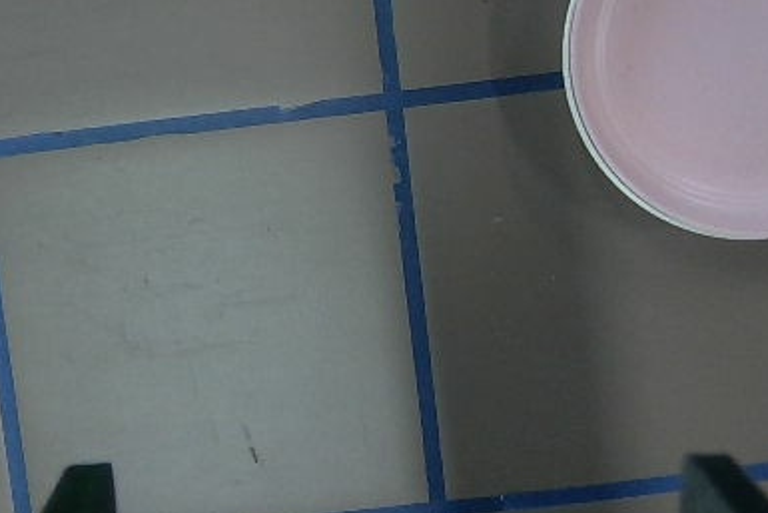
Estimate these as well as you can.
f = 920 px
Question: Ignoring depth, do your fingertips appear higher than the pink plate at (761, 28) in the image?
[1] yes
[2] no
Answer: 2

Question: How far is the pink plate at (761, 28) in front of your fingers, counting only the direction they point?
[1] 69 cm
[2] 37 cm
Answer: 2

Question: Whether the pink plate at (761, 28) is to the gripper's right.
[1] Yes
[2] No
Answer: 1

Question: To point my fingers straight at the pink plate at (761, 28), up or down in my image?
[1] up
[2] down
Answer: 1

